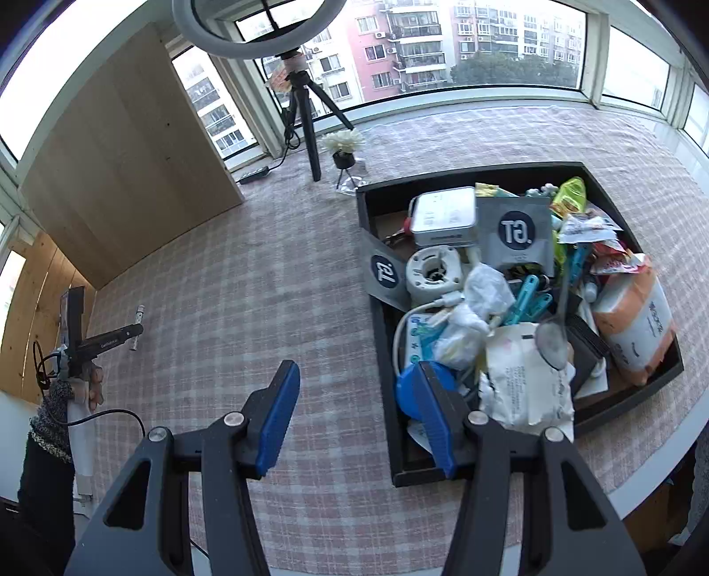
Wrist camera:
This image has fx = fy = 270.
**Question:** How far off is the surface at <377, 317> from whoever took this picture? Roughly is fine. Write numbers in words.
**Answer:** two hundred thirty-eight millimetres

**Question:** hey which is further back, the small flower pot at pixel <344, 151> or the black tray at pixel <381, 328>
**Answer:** the small flower pot

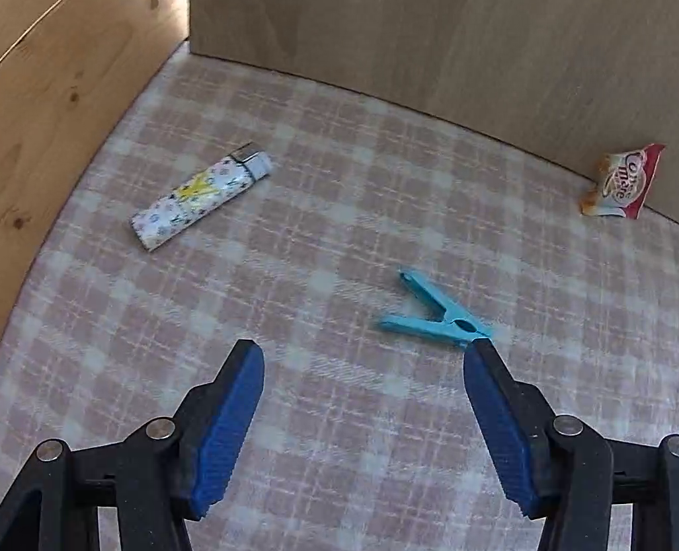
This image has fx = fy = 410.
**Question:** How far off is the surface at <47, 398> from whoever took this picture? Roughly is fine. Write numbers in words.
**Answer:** one hundred forty-five millimetres

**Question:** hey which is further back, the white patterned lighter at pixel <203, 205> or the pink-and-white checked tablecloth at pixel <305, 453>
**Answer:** the white patterned lighter

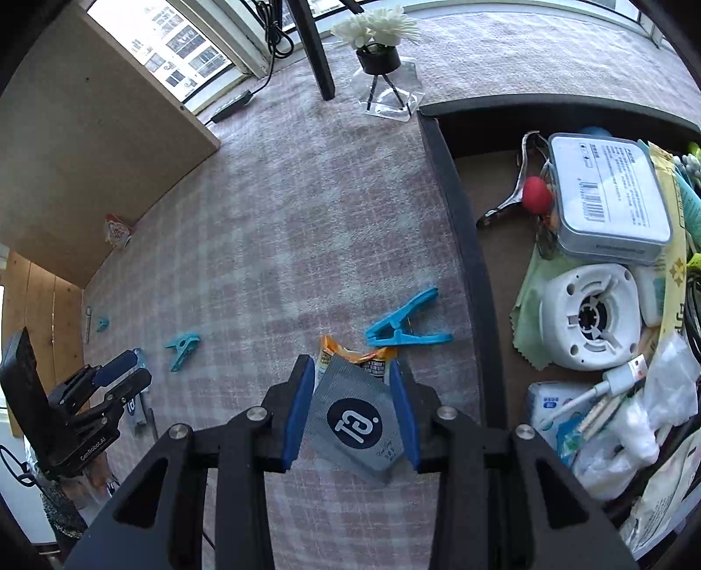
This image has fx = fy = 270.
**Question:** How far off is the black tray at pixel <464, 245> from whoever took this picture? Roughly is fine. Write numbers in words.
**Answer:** one hundred thirteen millimetres

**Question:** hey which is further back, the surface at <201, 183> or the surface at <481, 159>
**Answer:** the surface at <201, 183>

